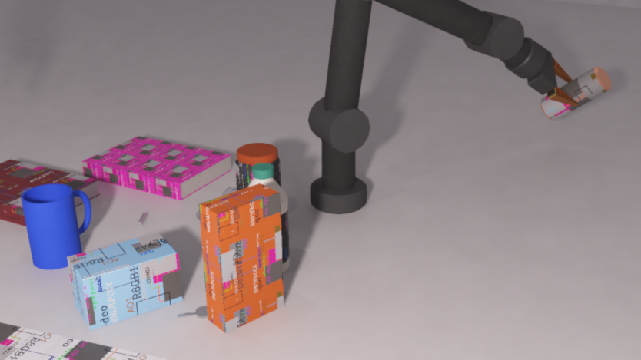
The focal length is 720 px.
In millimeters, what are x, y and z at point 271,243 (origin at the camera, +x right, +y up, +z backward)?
(-63, -82, -930)

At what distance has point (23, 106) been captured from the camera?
1.816 metres

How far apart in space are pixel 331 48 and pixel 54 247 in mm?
524

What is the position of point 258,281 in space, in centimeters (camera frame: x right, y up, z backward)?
(-8.0, -13.1, -93.4)

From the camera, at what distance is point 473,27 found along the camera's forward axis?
1.257 meters

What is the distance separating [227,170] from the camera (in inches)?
55.61

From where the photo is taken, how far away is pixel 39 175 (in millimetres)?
1330

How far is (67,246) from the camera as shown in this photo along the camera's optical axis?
1073mm

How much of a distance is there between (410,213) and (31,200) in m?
0.607

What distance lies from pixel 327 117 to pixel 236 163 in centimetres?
16.6

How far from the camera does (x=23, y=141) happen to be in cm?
158.1

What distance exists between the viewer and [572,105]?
4.668 ft

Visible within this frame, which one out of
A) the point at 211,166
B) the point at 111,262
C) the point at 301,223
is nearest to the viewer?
the point at 111,262

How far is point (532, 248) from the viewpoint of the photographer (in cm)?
112.4

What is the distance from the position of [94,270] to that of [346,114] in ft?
1.543

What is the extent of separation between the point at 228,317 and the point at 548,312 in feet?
1.384

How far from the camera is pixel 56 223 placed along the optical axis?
1.051 metres

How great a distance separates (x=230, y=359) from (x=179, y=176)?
510mm

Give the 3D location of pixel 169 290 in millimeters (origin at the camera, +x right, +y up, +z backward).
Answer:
(-203, -149, -977)

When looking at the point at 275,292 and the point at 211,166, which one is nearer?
the point at 275,292

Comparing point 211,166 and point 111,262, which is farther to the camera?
point 211,166

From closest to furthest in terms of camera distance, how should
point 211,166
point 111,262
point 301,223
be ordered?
point 111,262 < point 301,223 < point 211,166
